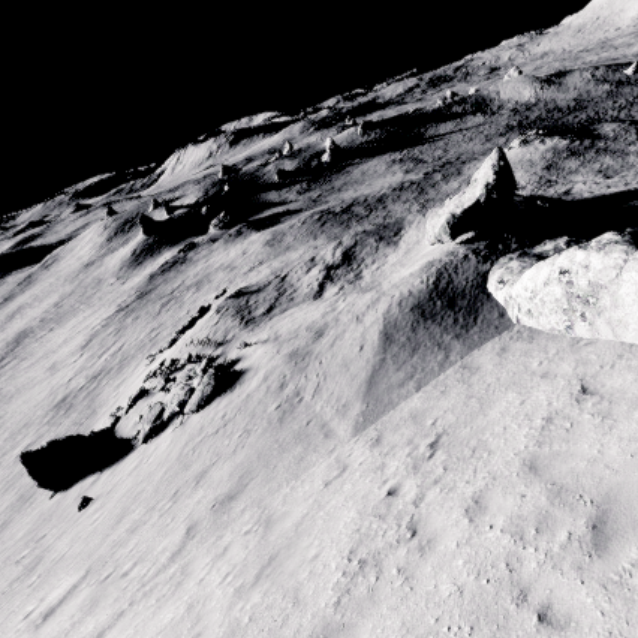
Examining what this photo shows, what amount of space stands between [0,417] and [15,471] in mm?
15322

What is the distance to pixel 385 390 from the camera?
13261 mm

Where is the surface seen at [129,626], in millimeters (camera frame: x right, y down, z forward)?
(-3734, 6165, 9837)

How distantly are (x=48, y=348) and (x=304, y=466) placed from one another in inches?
2031

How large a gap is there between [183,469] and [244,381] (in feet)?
13.3

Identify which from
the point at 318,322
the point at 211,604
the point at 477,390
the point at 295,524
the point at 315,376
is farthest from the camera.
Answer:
the point at 318,322

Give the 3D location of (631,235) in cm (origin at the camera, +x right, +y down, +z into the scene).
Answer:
(697, -185, 1005)

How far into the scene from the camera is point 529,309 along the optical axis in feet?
40.6

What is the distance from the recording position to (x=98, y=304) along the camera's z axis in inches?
2490

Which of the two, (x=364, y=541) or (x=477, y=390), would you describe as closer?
(x=364, y=541)

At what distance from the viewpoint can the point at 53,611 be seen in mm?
12417

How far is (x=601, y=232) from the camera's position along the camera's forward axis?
17002 millimetres

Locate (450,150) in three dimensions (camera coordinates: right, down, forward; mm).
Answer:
(21069, -26704, 75254)

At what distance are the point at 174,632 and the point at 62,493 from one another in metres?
16.2

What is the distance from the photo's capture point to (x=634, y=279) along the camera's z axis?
9149 millimetres

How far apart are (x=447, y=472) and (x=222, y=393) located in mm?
11950

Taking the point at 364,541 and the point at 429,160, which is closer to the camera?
the point at 364,541

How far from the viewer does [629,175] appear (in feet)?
97.6

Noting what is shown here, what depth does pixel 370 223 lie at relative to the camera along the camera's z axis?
1778 inches

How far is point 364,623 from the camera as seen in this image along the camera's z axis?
6.26 meters

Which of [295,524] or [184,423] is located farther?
[184,423]

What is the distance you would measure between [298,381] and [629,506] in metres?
11.8

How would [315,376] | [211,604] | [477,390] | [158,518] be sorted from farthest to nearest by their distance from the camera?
1. [315,376]
2. [158,518]
3. [477,390]
4. [211,604]
